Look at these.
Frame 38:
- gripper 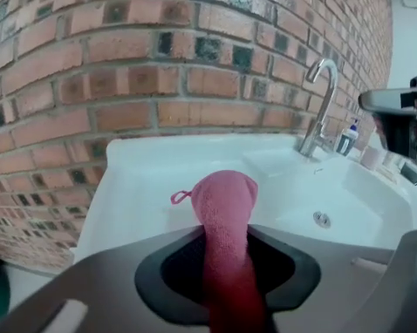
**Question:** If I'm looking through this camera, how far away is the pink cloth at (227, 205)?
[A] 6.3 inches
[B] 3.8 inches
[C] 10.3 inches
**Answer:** B

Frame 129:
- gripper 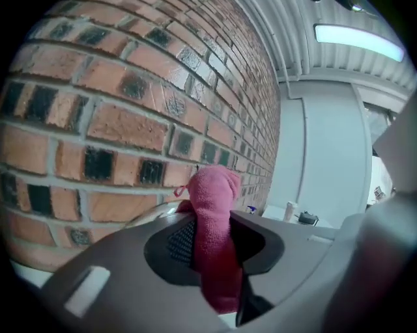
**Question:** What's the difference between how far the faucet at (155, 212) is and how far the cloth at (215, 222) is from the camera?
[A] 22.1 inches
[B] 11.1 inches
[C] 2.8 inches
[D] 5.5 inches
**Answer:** C

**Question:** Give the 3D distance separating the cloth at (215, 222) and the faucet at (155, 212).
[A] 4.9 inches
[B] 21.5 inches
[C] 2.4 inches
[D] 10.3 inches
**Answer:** A

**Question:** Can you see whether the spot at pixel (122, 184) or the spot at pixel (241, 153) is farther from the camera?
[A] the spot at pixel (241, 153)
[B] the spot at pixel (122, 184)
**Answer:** A

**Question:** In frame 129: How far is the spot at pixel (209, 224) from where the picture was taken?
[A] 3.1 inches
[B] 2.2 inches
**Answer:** A

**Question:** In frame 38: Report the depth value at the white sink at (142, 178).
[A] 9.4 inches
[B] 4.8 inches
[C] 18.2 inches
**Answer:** A

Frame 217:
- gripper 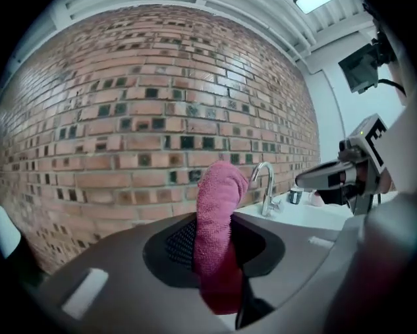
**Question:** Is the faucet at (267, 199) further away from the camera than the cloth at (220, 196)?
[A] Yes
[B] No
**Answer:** A

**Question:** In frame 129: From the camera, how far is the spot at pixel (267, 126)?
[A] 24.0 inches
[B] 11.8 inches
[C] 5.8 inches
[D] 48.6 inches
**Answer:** A

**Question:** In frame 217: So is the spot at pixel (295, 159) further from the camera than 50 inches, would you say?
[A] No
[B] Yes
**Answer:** A

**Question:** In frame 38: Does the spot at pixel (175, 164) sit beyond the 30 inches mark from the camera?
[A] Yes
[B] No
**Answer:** B

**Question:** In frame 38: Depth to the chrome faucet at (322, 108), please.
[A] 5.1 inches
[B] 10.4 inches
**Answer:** B

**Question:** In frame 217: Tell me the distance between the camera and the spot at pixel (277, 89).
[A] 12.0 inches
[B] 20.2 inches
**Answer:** B

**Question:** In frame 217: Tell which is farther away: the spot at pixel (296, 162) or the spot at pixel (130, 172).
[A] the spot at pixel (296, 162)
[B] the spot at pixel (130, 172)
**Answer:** A

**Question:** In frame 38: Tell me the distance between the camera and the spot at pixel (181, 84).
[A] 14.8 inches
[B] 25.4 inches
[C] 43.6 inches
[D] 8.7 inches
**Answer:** D

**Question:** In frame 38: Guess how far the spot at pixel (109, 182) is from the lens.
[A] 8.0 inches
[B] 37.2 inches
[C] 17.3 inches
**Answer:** A

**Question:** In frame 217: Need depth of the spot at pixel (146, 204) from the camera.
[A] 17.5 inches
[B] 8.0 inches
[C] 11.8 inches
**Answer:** C

